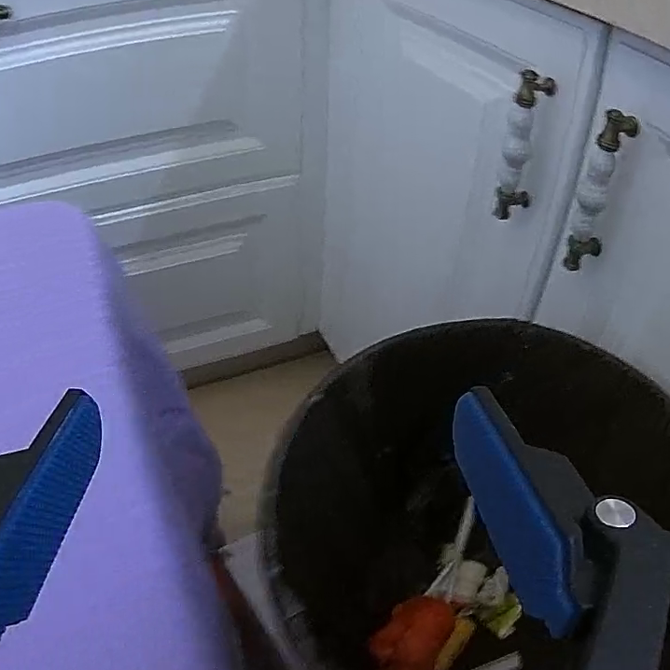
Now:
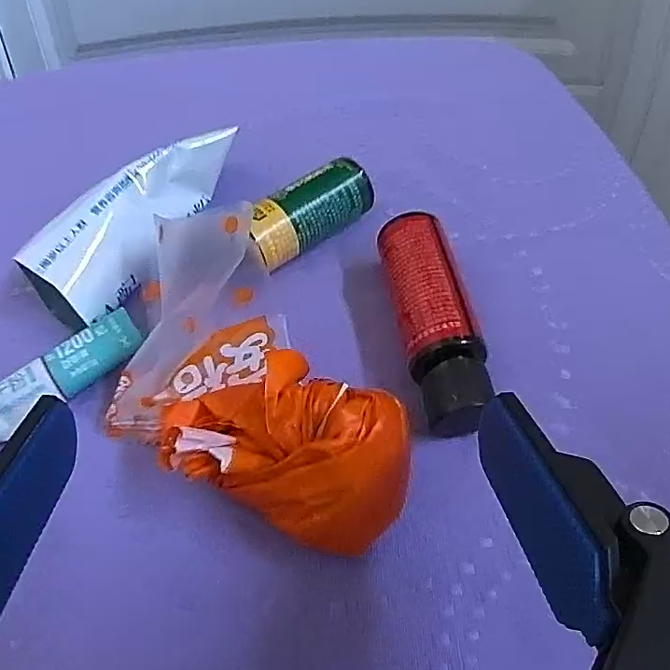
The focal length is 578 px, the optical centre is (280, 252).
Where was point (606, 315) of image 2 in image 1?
hidden
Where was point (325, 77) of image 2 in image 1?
out of view
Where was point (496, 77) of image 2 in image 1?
[25, 250]
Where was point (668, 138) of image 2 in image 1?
[368, 216]
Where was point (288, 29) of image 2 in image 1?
out of view
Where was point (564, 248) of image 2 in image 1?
out of view
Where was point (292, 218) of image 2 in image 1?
out of view
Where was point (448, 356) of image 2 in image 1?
out of view
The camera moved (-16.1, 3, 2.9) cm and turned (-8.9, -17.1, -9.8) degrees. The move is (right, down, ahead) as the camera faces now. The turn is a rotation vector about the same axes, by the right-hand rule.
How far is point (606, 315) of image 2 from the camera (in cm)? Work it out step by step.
Same point in image 1: hidden, so can't triangulate
Depth: about 17.2 cm
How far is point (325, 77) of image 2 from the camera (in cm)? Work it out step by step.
Same point in image 1: out of view, so can't triangulate
Depth: about 29.7 cm
